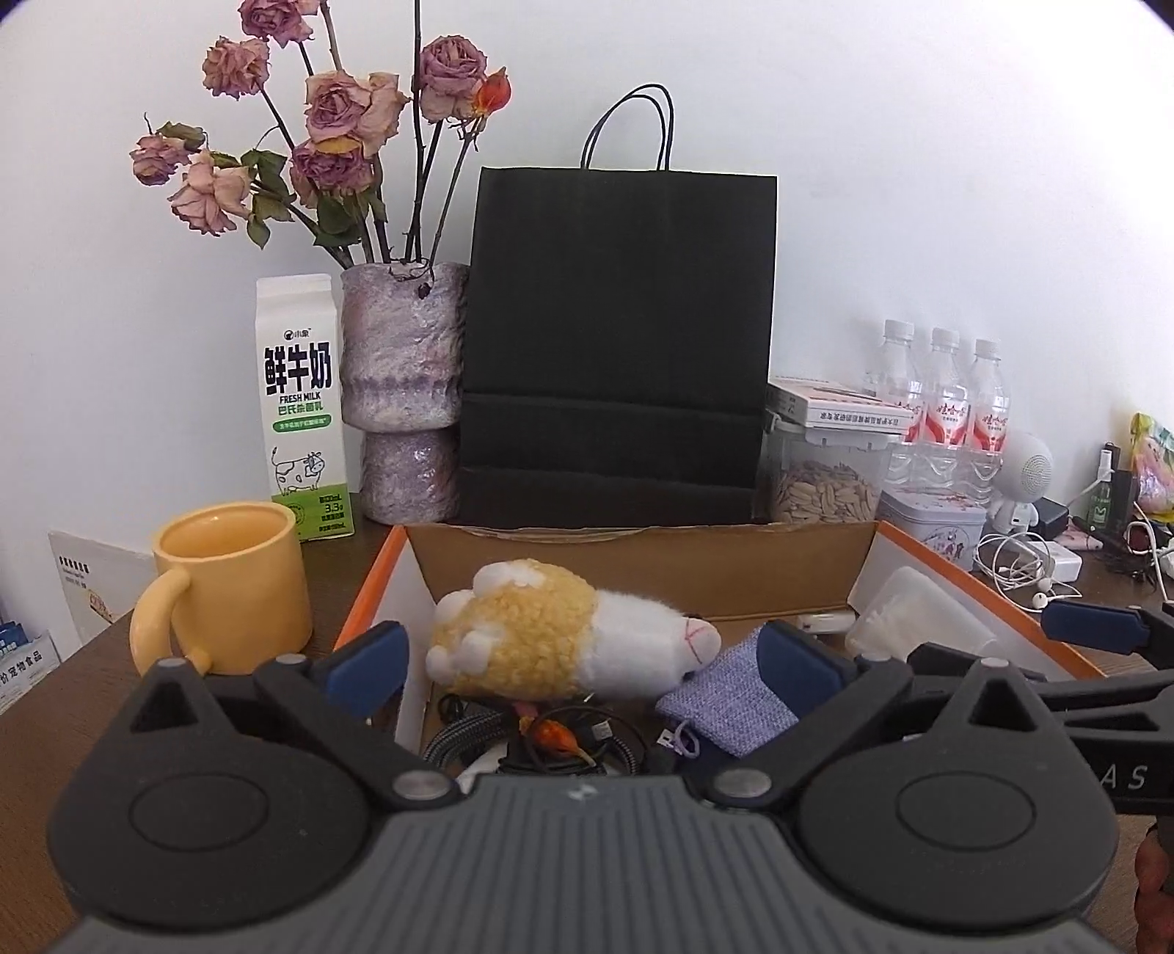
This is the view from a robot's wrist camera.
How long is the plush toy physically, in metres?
Approximately 0.134 meters

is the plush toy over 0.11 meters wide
No

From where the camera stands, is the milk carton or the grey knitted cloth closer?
The grey knitted cloth

